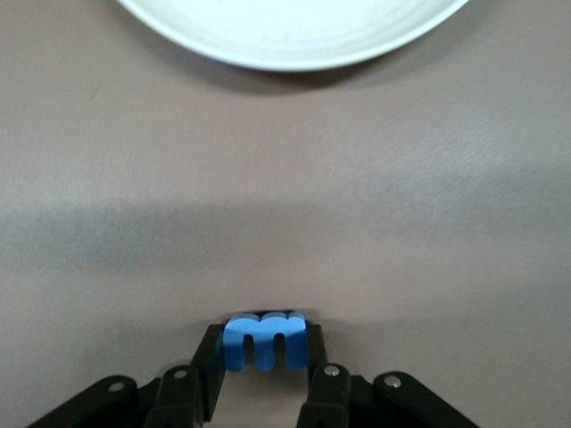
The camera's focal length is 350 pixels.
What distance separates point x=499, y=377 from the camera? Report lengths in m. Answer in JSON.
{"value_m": 0.161}
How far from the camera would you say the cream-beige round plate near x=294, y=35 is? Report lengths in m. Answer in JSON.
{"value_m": 0.154}
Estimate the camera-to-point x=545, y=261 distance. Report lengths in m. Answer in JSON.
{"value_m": 0.160}
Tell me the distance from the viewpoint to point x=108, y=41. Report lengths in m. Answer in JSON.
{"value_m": 0.162}
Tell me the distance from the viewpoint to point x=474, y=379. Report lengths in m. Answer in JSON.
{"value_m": 0.161}
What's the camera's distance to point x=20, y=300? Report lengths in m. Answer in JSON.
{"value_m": 0.166}
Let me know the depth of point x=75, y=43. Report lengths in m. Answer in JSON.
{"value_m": 0.162}
